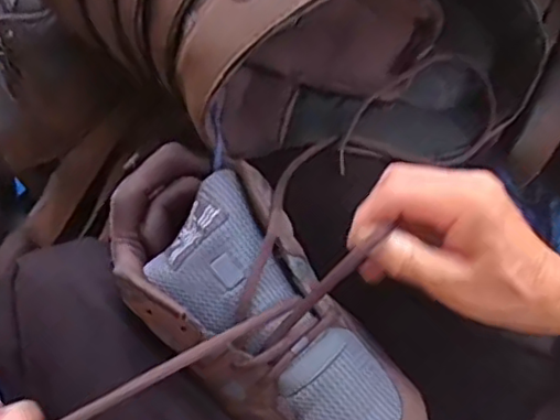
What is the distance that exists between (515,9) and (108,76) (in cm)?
26.2

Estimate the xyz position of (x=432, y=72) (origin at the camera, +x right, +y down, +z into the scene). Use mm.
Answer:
(98, -85, 451)

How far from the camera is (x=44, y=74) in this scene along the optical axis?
50.5 cm

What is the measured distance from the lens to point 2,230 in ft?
2.17

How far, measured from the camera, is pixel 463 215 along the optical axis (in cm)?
32.0

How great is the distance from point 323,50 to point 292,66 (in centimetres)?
2.1

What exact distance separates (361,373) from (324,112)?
17.7 cm

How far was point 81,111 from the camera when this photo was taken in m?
0.52

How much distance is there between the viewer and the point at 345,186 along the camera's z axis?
45.0 cm

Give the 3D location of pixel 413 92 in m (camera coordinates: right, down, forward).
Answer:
(0.086, -0.072, 0.449)

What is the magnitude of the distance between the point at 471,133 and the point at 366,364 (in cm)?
19.5

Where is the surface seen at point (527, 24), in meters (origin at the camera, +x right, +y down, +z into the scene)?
(0.146, -0.105, 0.419)

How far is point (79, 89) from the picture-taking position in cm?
49.9

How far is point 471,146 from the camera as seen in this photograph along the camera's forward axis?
1.525ft

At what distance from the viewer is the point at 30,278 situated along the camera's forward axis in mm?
388

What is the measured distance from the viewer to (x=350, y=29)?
420 mm
